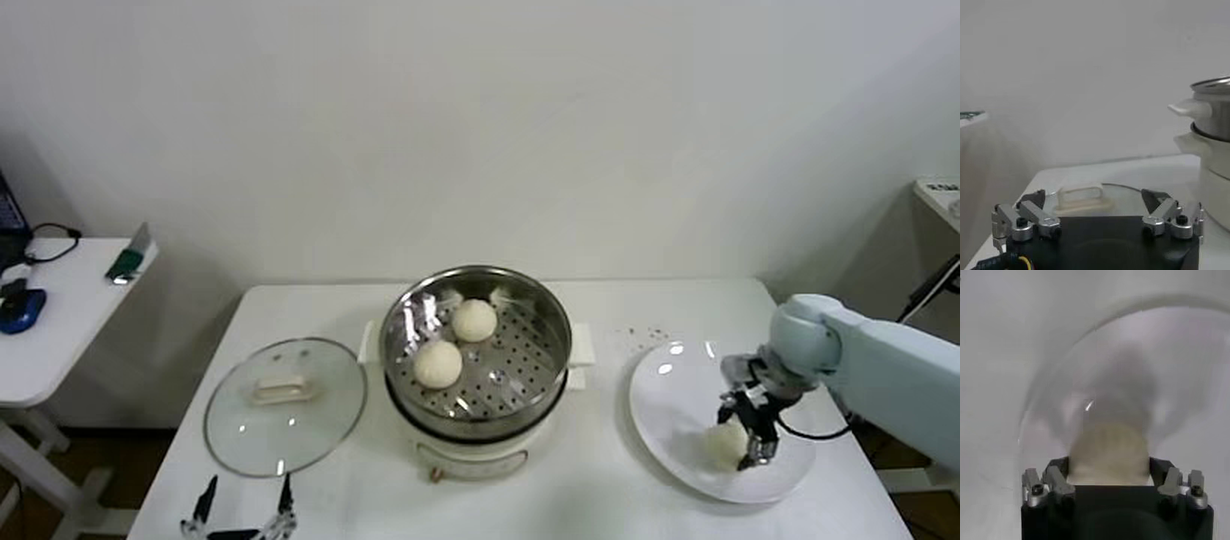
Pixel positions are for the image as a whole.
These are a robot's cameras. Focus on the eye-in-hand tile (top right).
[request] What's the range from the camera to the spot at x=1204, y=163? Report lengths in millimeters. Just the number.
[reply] 398
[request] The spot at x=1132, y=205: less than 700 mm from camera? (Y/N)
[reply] Y
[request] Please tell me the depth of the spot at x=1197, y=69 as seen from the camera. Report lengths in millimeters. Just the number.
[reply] 680
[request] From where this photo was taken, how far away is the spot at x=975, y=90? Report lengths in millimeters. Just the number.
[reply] 746
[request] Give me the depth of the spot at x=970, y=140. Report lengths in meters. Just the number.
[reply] 0.784
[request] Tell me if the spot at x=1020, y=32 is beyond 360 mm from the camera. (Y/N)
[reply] Y
